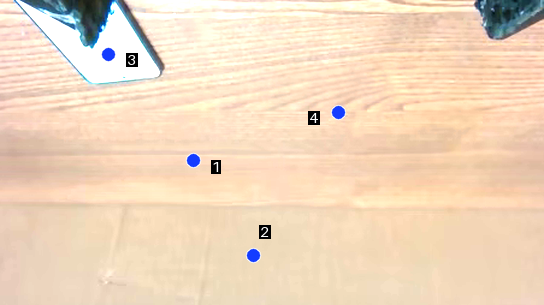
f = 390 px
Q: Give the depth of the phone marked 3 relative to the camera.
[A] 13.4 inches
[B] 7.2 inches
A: [A] 13.4 inches
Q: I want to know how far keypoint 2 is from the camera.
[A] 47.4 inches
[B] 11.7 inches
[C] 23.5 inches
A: [C] 23.5 inches
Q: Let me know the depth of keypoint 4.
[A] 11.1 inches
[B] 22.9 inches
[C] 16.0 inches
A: [C] 16.0 inches
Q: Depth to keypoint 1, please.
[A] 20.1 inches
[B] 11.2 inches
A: [A] 20.1 inches
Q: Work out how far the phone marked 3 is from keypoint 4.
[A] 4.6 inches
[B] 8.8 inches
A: [B] 8.8 inches
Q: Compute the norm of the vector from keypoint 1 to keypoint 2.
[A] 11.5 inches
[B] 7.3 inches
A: [B] 7.3 inches
